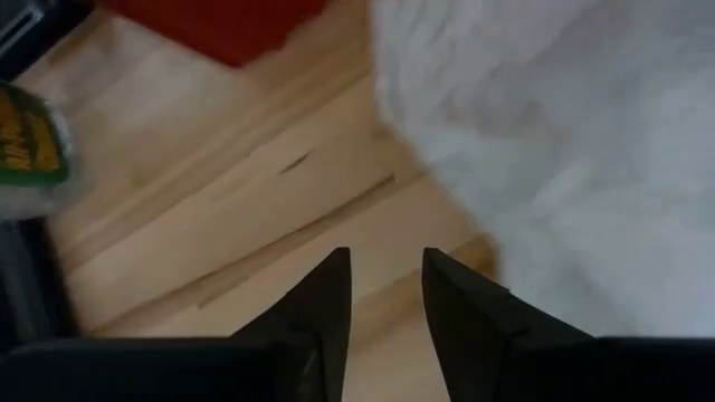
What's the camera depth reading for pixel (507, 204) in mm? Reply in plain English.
Close to 187 millimeters.
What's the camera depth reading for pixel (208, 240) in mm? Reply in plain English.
Close to 237 millimeters.
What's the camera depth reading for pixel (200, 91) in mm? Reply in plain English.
Close to 247 millimeters.
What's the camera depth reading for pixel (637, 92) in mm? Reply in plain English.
Close to 174 millimeters.
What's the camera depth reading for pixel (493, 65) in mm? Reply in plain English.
Close to 194 millimeters.
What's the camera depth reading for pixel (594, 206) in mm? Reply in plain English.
Close to 176 millimeters.
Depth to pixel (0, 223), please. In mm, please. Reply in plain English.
Pixel (0, 223) sits about 266 millimeters away.
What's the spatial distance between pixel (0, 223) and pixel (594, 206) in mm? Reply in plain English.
Somewhere around 393 millimeters.
